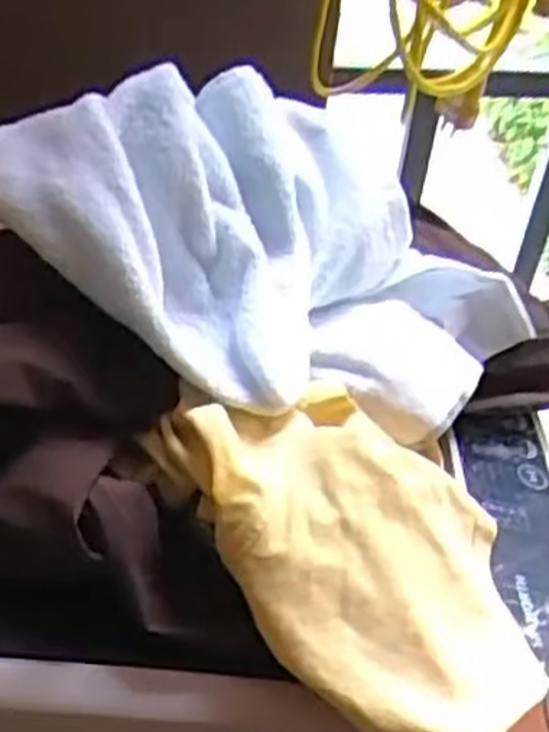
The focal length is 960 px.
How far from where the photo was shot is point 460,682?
1.609 ft

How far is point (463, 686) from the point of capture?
49.0cm

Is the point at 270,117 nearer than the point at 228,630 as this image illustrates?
No

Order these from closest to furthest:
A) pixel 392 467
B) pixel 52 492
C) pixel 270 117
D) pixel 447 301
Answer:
pixel 52 492 → pixel 392 467 → pixel 270 117 → pixel 447 301

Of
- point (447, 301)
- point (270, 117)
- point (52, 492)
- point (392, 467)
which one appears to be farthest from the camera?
point (447, 301)

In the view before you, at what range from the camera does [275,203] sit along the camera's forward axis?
552mm

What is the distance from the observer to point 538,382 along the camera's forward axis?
68.8cm

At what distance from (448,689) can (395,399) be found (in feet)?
0.536

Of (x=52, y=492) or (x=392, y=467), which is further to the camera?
(x=392, y=467)

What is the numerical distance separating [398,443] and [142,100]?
228mm

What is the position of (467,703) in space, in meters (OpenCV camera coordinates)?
(0.100, 0.174, 0.487)

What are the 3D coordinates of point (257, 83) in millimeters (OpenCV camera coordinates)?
(-11, -153, 564)

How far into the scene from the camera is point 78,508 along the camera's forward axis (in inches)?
17.71

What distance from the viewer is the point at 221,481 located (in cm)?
45.8

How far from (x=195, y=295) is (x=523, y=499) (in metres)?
0.272

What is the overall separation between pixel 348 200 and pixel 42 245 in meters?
0.193

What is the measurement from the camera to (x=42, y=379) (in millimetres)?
470

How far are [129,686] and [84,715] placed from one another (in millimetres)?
27

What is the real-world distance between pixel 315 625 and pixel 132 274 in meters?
0.196

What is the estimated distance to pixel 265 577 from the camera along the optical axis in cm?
45.4

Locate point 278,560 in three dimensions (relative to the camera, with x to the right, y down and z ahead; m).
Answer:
(0.002, 0.093, 0.457)

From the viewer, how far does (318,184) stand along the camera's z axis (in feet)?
1.915

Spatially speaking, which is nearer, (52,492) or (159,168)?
(52,492)
